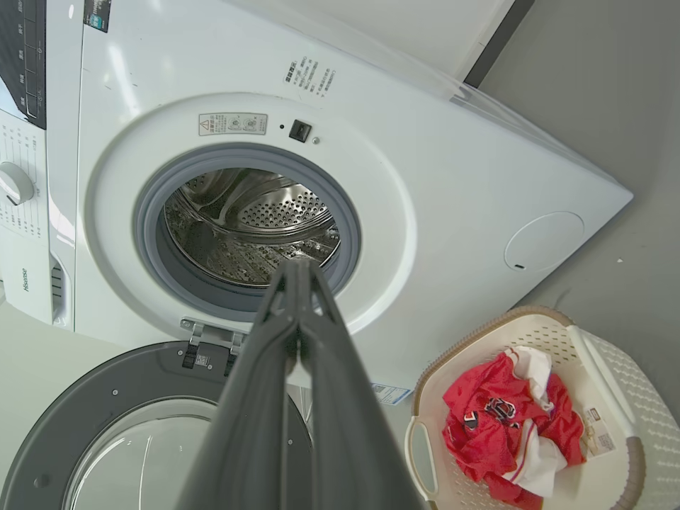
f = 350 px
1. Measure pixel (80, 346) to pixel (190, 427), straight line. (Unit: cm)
Close to 90.9 centimeters.
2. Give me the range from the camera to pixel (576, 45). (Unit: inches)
28.2 inches from the camera.
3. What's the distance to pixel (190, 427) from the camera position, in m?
The depth is 0.529 meters.
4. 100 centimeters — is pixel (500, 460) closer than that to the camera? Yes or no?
Yes.
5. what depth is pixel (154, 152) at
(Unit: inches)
Its depth is about 16.0 inches.
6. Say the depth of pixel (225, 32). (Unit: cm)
Estimated at 32.4 centimeters.
